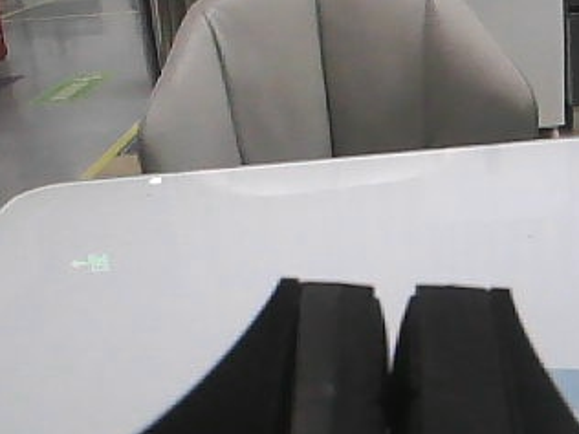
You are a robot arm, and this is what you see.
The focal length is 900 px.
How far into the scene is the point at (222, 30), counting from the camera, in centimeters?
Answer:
115.4 centimeters.
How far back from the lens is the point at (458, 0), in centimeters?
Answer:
115.4 centimeters.
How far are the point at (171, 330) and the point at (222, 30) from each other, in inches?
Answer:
24.8 inches.
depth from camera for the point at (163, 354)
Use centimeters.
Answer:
57.9 centimeters.
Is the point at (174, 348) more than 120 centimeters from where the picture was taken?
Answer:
Nope.
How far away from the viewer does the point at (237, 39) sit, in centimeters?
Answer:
115.9 centimeters.
